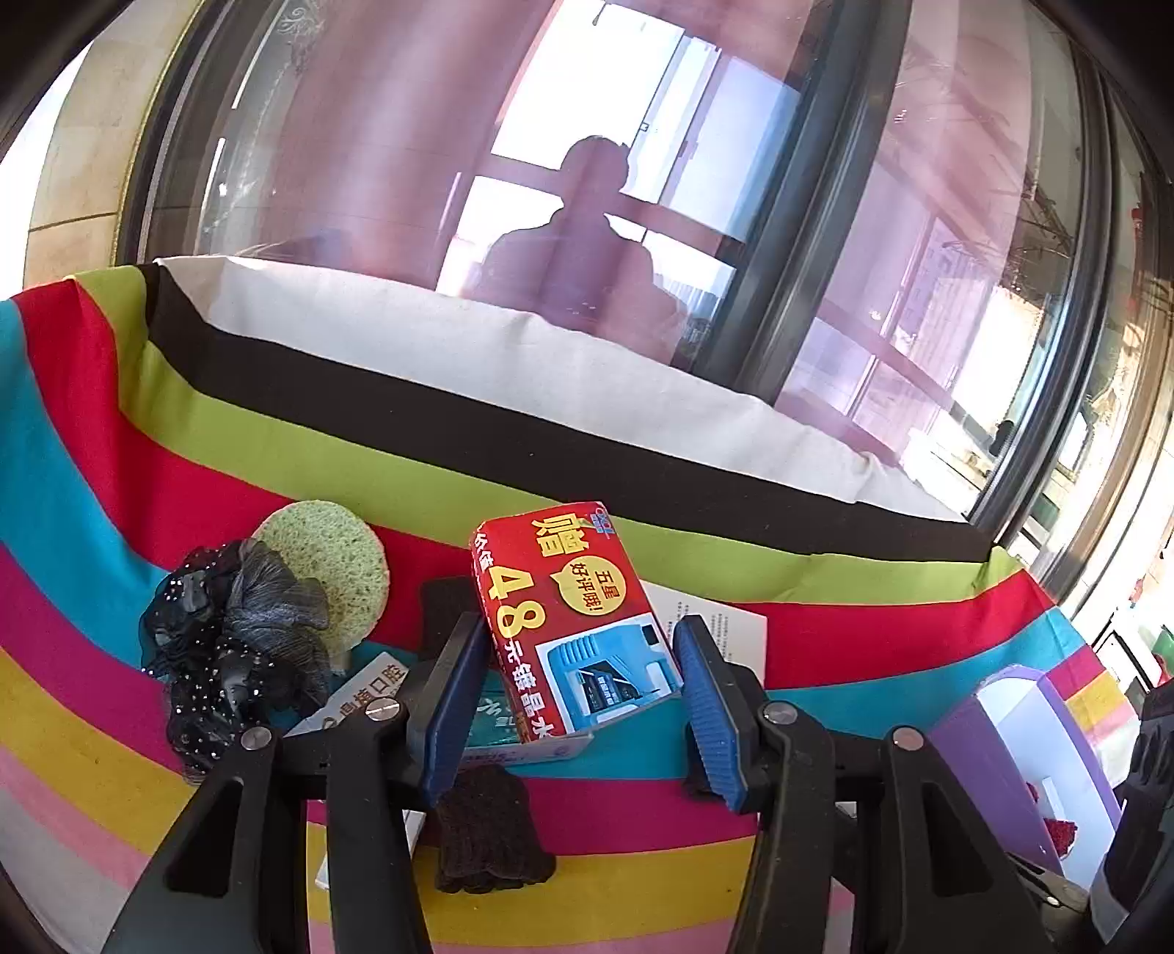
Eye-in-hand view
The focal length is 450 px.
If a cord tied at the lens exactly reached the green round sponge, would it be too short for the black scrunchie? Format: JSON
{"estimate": "no"}

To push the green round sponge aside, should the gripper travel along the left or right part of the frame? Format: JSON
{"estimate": "left"}

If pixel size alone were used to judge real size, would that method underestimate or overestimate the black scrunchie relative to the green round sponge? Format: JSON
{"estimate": "overestimate"}

